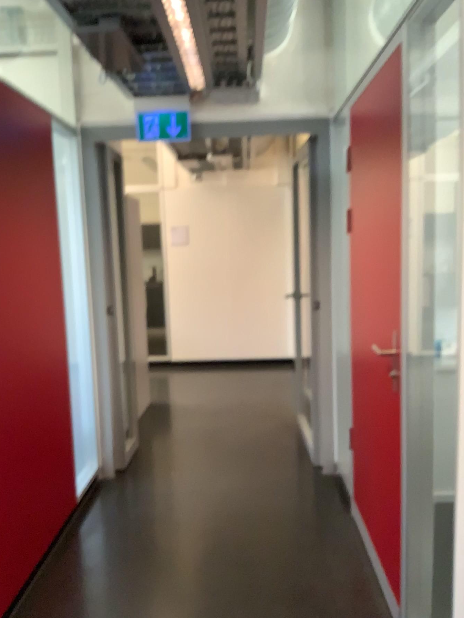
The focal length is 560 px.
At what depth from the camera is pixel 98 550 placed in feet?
8.82

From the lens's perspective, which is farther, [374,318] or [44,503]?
[44,503]

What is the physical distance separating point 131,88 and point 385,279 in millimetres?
2010

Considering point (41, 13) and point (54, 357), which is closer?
point (54, 357)

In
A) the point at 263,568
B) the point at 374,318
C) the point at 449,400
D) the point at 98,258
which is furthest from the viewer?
the point at 98,258

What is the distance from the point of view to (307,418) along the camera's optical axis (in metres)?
3.87

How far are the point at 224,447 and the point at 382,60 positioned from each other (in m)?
2.82

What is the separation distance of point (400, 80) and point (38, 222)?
5.54 ft

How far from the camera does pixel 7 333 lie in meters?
2.25

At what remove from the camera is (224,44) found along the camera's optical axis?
2.35 metres

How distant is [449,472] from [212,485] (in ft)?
5.86

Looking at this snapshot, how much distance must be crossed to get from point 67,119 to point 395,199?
2168mm

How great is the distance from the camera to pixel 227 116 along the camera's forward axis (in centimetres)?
332

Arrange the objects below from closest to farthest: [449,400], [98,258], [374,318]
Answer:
1. [449,400]
2. [374,318]
3. [98,258]

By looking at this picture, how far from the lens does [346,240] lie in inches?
115

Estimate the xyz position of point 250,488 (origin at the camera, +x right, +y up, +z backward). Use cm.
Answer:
(11, -107, -333)

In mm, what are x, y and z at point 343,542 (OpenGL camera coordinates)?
(536, -1122, -2677)

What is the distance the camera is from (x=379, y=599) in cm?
224

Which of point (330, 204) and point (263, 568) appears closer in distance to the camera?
point (263, 568)

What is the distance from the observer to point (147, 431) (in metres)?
4.39

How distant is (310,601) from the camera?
2.25 meters

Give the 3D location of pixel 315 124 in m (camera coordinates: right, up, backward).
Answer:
(0.50, 1.10, -3.34)

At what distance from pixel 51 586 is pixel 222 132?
257 cm
